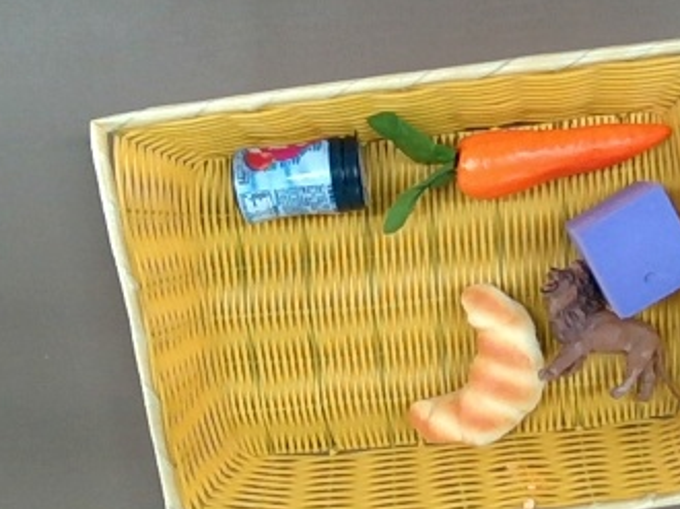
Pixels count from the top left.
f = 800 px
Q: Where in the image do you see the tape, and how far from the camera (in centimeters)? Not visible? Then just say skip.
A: skip
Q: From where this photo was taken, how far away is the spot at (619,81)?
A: 46.8 centimeters
